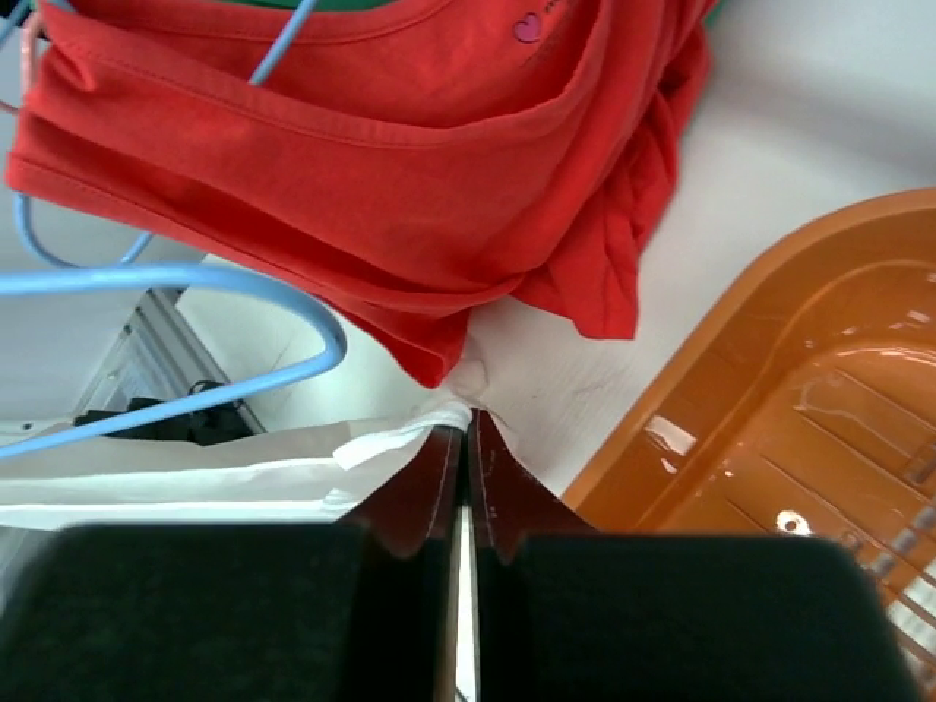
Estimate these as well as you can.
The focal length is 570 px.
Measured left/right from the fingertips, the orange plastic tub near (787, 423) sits 18 cm right.
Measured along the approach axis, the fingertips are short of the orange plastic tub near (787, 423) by 10 cm.
